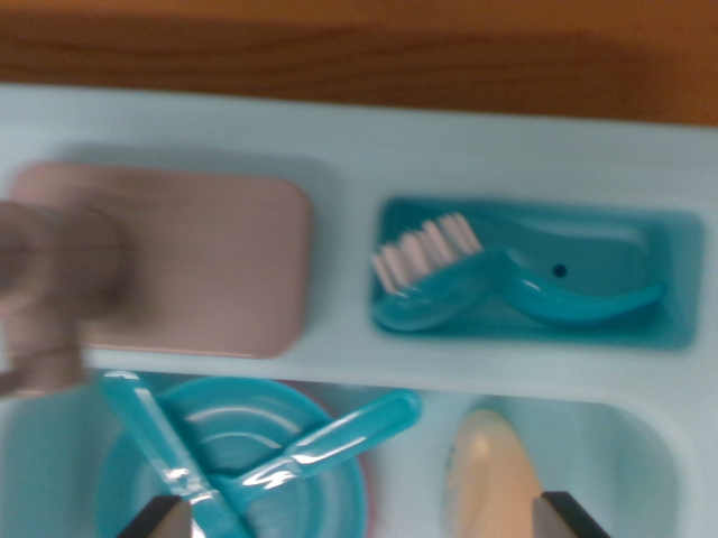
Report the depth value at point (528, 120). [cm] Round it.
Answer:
20 cm.
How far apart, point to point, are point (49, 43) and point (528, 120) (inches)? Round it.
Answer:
8 in.
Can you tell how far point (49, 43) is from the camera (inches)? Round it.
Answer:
12 in.
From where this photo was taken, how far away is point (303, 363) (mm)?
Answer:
198 mm.
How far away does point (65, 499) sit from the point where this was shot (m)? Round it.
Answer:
0.24 m.
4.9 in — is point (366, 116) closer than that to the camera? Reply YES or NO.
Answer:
NO.
